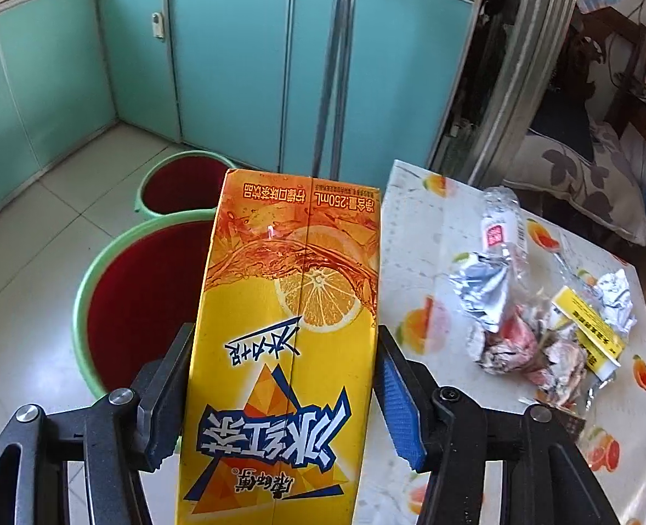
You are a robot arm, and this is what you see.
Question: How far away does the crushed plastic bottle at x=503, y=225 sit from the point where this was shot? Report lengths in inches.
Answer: 14.3 in.

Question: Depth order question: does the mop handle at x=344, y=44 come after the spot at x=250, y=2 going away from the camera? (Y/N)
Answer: N.

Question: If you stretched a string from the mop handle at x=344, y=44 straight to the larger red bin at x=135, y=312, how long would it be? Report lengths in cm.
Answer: 57.6 cm.

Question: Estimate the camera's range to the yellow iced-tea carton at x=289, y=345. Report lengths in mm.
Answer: 96 mm.

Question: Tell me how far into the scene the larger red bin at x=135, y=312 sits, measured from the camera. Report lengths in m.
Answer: 0.336 m.

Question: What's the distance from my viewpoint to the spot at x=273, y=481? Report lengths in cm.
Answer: 8.1 cm.

